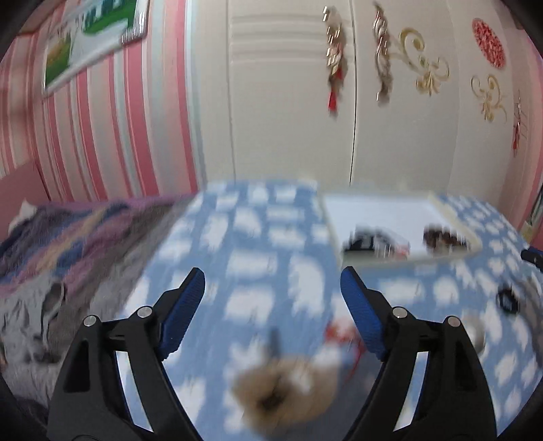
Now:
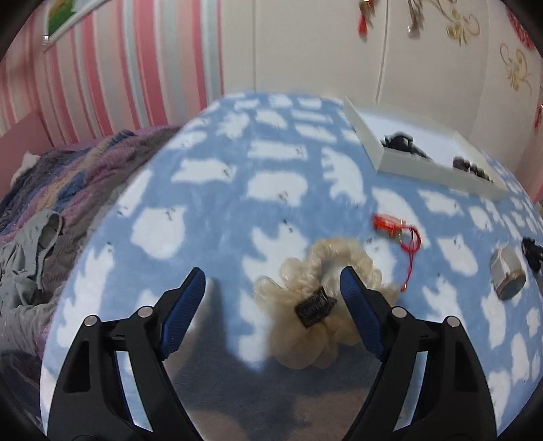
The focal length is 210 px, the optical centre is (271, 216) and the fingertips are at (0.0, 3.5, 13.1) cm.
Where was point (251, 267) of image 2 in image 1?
[229, 373]
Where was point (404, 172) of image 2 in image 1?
[366, 269]
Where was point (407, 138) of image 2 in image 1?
[370, 236]
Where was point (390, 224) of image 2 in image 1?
[342, 334]
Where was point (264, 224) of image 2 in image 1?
[238, 342]
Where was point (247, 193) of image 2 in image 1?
[225, 316]
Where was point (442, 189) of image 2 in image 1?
[407, 272]
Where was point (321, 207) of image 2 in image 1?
[283, 325]
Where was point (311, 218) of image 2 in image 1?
[274, 337]
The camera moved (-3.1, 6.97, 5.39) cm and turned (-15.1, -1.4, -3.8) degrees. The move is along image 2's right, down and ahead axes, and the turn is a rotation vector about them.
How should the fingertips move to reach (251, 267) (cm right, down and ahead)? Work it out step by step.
In image 1: (229, 373)
Lens distortion: too large to triangulate
Depth ≈ 13.9 cm
Right of the camera = (x − centre x) × depth ÷ focal length = (251 − 271) × 13.9 ÷ 210 = -1.3 cm
Down from the camera = (y − centre y) × depth ÷ focal length = (267 − 216) × 13.9 ÷ 210 = 3.4 cm
From the fingertips = (right, down, depth) − fingertips = (-1.3, 3.4, 13.9) − (0.0, 3.5, 13.1) = (-1.3, -0.1, 0.8) cm
Is that point where the fingertips would close? maybe
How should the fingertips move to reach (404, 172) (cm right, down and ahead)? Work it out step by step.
In image 1: (366, 269)
Lens distortion: too large to triangulate
Depth ≈ 22.4 cm
Right of the camera ≈ 17.0 cm
Down from the camera ≈ -5.6 cm
From the fingertips = (right, down, depth) − fingertips = (17.0, -5.6, 22.4) − (0.0, 3.5, 13.1) = (17.0, -9.1, 9.3) cm
Is that point where the fingertips would close? no
